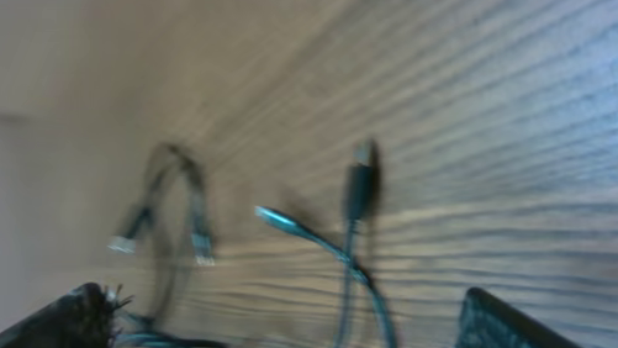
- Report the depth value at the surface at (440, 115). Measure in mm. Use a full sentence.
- Relative to the camera, the surface at (440, 115) sits at a depth of 187 mm.
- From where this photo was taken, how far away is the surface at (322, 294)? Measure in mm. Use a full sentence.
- In this image, the depth of the surface at (322, 294) is roughly 249 mm.
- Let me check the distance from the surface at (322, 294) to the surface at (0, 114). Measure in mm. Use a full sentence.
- From the surface at (322, 294) to the surface at (0, 114) it is 984 mm.
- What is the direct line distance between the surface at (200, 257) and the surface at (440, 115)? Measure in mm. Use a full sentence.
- Going straight from the surface at (200, 257) to the surface at (440, 115) covers 245 mm.
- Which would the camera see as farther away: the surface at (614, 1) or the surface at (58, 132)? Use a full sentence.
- Seen from the camera, of the surface at (614, 1) and the surface at (58, 132) the further one is the surface at (58, 132).
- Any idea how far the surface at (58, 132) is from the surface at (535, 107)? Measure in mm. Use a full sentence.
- Measured in 3D, the distance from the surface at (58, 132) to the surface at (535, 107) is 720 mm.
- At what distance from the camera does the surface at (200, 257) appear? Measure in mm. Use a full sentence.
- Measured from the camera, the surface at (200, 257) is 348 mm away.
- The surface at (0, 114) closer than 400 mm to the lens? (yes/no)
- no
